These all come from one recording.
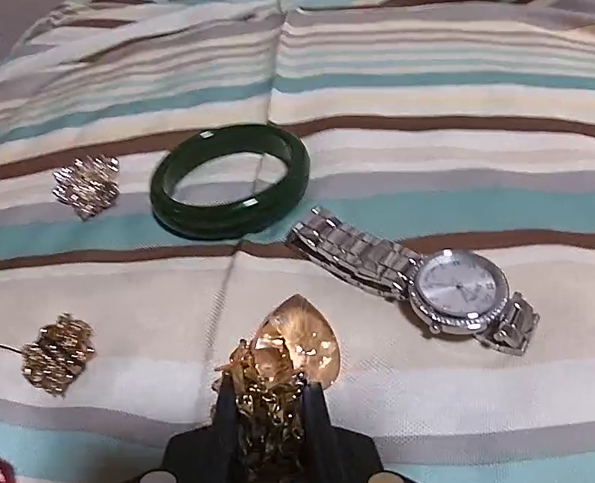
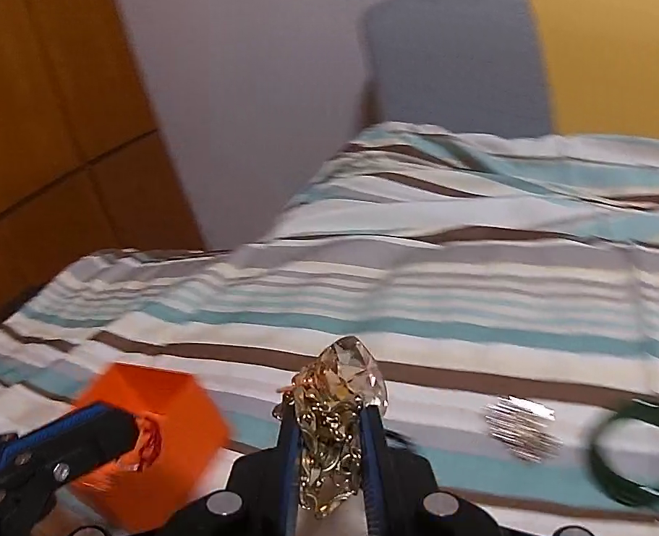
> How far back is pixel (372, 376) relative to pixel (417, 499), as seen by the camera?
5.7cm.
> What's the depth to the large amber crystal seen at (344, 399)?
12.7cm.
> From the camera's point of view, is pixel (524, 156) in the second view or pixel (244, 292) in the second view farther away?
Pixel (524, 156) in the second view.
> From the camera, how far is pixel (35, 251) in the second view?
109.5cm.
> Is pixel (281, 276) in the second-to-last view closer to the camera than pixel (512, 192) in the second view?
Yes.
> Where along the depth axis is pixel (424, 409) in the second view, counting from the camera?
26.9cm.
